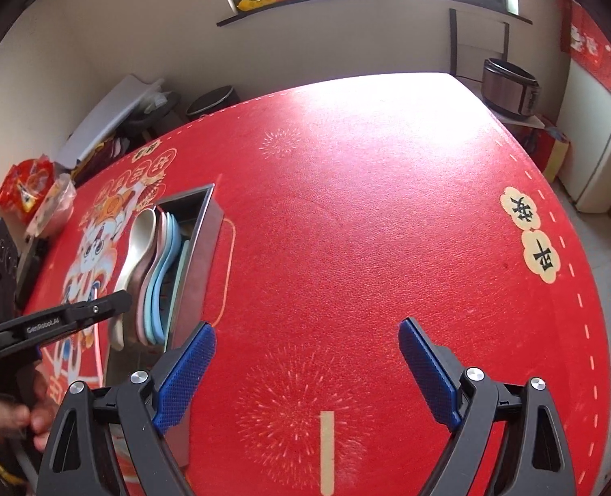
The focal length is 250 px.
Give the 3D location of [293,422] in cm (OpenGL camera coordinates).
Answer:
(-0.8, -12.6, -14.9)

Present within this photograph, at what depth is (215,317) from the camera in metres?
0.210

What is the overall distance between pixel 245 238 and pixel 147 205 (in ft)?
0.747

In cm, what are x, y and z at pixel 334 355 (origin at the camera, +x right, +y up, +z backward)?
(2.1, -7.8, -17.0)

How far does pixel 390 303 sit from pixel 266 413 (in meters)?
0.127

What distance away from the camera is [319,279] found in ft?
0.677

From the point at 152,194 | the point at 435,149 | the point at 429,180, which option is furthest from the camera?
the point at 152,194

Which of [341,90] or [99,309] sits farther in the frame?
[341,90]

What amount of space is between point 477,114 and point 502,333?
322 mm

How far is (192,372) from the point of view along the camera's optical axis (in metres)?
0.086

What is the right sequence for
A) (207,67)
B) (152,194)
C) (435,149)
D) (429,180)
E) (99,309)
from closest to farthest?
(99,309), (429,180), (435,149), (152,194), (207,67)

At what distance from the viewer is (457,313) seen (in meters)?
0.161

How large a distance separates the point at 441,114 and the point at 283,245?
29.7cm

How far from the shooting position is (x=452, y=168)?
23.4 cm

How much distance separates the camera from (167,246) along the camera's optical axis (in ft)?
0.781

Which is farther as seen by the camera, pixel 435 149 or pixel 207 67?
pixel 207 67

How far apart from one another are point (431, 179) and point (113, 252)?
449 mm

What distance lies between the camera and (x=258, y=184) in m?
0.289

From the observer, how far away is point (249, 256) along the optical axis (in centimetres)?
23.6

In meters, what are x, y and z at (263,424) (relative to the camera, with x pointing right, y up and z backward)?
(-0.032, -0.131, -0.152)

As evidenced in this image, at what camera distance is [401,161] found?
0.255 metres

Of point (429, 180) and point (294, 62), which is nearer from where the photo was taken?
point (429, 180)

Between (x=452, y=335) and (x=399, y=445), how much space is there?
0.291 ft
